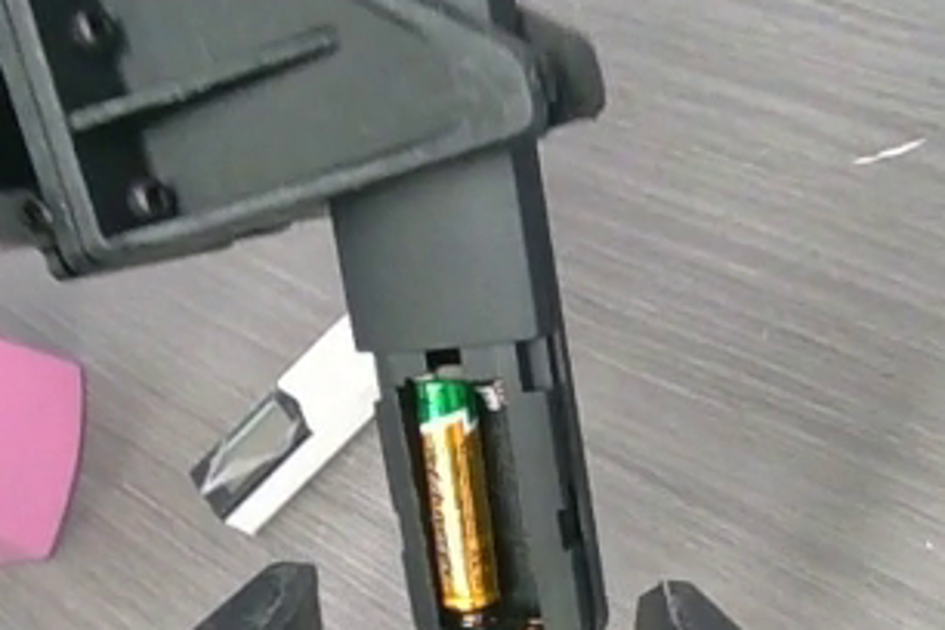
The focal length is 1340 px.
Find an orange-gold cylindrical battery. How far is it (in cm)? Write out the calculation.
Position in the image: (443, 399)
Edge pixels: (445, 382), (469, 618)
Span in the image = √((469 − 445)² + (618 − 382)²) = 237 px
True span ≈ 4.2 cm
Depth = focal length × true span ÷ span in the image = 1340 × 4.2 ÷ 237 = 23.7 cm
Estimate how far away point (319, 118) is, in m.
0.216
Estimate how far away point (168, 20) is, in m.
0.223
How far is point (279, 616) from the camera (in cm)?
12.6
